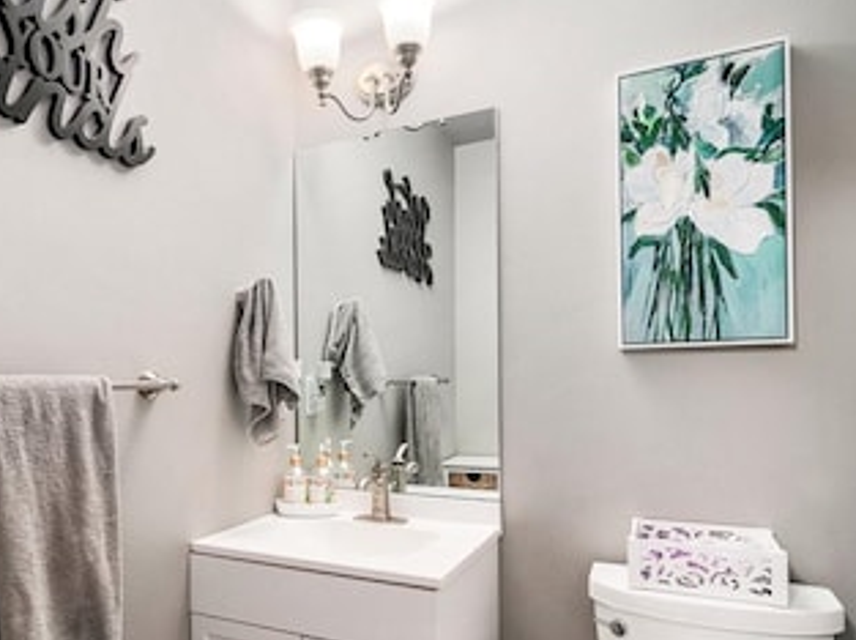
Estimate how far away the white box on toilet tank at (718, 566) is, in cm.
132.7
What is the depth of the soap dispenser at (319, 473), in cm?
190.8
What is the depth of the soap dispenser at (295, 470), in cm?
188.3
